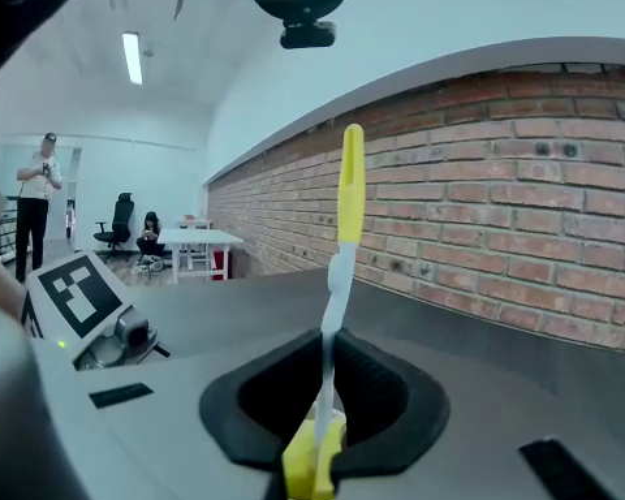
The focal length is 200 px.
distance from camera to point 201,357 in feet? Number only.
0.9

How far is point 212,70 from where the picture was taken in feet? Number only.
7.1

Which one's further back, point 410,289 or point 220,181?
point 220,181

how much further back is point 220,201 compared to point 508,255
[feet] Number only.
7.1

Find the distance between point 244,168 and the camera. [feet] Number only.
5.7

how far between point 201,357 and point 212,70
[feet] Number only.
12.1

